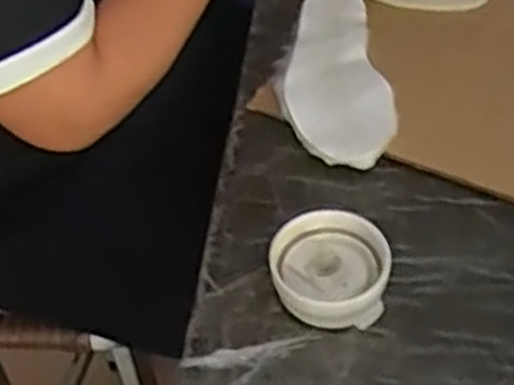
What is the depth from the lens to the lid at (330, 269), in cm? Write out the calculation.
Edge pixels: (268, 265), (392, 265)
Physical span across the view ≈ 8.9 cm
Span in pixels = 392 − 268 = 124 px
Focal length ≈ 880 px
Distance from the camera = focal length × physical span ÷ span in pixels = 880 × 8.9 ÷ 124 = 63.2 cm
